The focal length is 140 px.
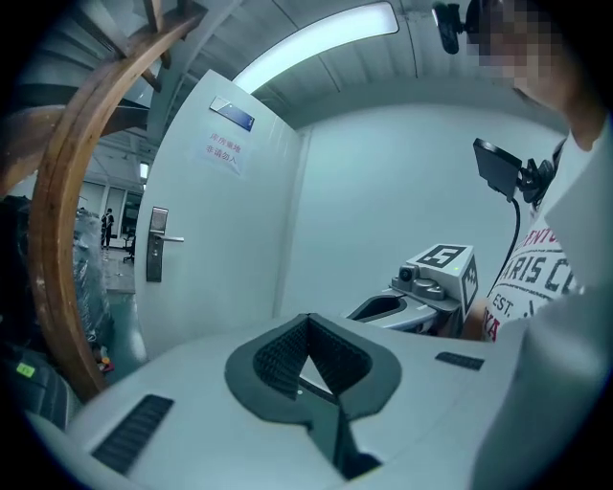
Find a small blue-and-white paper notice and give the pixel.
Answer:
[223,151]

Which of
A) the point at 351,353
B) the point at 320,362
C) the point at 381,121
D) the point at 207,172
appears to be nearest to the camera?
the point at 351,353

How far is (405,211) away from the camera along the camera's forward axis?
0.65m

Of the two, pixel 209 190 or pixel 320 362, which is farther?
pixel 209 190

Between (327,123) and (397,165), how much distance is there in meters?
0.83

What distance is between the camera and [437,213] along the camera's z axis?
21.63 inches

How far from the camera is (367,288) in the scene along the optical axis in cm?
68.9

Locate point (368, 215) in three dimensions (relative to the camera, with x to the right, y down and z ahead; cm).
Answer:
(34.1, -16.7, 77.0)

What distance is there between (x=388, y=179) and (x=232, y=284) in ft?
3.62

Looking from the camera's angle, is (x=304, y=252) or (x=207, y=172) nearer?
(x=207, y=172)

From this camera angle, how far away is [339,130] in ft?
3.34

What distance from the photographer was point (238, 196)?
0.79 metres

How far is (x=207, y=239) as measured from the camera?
67.5 centimetres

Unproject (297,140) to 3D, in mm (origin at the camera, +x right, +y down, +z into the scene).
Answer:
(-91, -931, 1111)

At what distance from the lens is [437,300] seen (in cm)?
12.4

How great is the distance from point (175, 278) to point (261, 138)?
1.02 m

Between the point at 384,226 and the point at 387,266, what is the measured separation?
21.1 centimetres

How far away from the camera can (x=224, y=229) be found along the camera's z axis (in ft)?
2.44
